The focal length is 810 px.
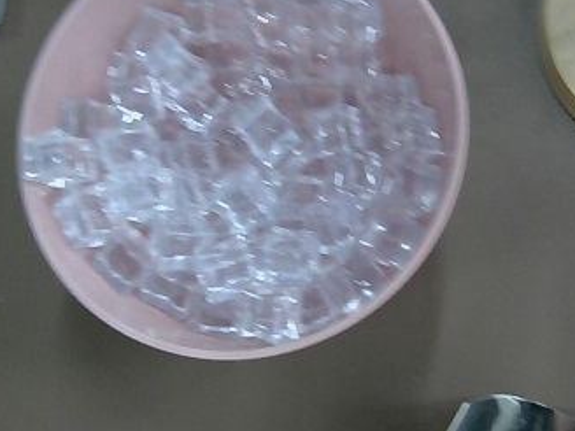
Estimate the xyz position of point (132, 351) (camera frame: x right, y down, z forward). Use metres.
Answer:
(-0.082, 0.073, 0.445)

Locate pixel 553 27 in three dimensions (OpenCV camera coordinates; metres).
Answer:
(0.140, -0.100, 0.419)

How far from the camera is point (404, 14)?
1.168 feet

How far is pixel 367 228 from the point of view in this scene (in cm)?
36.0

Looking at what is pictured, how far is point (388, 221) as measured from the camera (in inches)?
13.87

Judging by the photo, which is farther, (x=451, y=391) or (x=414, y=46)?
(x=451, y=391)

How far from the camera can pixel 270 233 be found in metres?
0.381

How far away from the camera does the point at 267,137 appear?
0.392 metres

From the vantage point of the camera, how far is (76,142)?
382 millimetres

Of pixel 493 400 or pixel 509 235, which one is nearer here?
pixel 493 400

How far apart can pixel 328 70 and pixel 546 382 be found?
0.186 meters

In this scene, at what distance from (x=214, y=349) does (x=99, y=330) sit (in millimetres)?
129

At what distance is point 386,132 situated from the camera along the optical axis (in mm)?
367

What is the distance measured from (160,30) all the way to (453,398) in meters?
0.228

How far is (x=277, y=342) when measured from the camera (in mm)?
345

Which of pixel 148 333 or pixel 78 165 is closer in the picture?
pixel 148 333

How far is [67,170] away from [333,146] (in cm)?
12.2

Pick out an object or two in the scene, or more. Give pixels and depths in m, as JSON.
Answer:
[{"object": "pink bowl", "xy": [453, 167], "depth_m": 0.326}]
